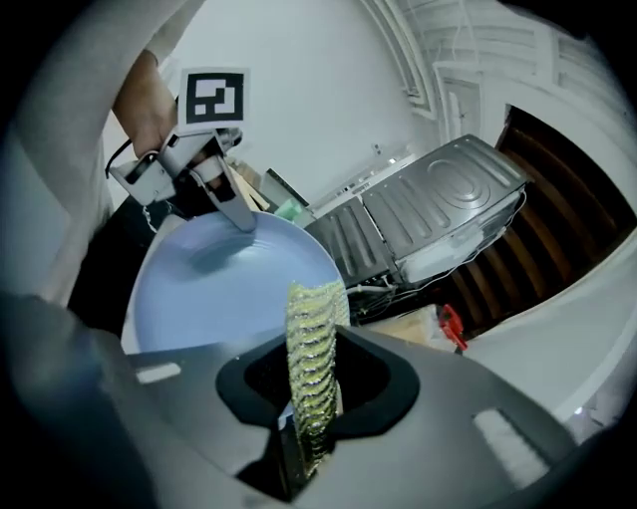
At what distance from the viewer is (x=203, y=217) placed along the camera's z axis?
0.504ft

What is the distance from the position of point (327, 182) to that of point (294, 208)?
6.927 ft

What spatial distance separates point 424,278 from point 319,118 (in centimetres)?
211.8

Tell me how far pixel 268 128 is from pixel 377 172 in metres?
1.774

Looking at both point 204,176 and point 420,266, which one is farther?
point 420,266

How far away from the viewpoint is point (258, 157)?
184.5 centimetres

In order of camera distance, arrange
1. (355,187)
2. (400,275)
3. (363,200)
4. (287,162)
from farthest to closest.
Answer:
(355,187)
(287,162)
(363,200)
(400,275)

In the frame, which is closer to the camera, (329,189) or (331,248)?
(331,248)

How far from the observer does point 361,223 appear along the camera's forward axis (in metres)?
0.758

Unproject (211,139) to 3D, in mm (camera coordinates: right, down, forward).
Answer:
(-94, -99, 96)

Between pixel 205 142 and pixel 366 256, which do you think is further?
pixel 366 256

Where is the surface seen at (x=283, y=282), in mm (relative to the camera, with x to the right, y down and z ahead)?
(-48, 39, 204)

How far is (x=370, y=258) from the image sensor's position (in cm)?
66.1

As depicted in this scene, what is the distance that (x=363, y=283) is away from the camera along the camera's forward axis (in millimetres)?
653

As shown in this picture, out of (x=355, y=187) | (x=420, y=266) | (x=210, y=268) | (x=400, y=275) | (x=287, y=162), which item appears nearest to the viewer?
(x=210, y=268)

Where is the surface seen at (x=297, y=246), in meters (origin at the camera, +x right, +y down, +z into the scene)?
(-0.030, -0.012, 0.217)

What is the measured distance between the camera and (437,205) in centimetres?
54.2

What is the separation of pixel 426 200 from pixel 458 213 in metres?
0.155

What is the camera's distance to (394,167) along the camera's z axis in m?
2.107

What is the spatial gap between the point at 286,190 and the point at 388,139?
1.805 metres

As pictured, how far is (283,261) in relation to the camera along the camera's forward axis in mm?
213

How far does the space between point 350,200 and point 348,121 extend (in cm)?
162.9

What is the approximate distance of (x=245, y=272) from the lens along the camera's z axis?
19.3 cm
